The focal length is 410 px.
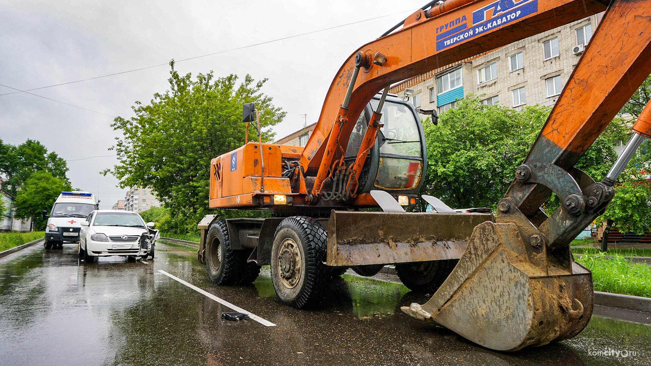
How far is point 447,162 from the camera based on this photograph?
51.4ft

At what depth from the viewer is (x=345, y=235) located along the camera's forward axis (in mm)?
4730

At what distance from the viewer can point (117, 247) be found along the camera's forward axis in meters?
11.5

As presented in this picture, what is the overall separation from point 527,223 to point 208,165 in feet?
62.6

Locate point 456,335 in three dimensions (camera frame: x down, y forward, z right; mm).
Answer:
(1512, 4020, 1301)

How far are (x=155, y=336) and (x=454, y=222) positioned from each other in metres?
3.88

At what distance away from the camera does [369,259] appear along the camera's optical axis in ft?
15.5

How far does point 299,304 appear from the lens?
203 inches

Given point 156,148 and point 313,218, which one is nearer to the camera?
point 313,218

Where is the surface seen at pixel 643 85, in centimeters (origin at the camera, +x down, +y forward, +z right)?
(-285, 1185, 929)

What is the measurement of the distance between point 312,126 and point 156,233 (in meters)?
23.6

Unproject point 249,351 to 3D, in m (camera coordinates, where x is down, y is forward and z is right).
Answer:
(1.52, 3.67, -0.69)

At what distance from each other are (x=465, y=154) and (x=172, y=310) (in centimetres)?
1223

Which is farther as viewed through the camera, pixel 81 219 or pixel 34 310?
pixel 81 219

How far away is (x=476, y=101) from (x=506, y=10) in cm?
1483

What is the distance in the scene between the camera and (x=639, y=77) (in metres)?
3.02

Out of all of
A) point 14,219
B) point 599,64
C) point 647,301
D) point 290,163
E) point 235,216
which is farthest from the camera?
point 14,219

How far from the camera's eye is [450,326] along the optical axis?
3.78 meters

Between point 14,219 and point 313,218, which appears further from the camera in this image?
point 14,219

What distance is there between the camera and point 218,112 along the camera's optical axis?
2108 cm

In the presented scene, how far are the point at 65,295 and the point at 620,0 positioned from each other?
26.5 ft

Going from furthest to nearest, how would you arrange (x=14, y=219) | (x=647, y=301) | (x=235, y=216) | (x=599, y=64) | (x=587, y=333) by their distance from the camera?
(x=14, y=219) → (x=235, y=216) → (x=647, y=301) → (x=587, y=333) → (x=599, y=64)

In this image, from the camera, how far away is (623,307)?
5.51 m
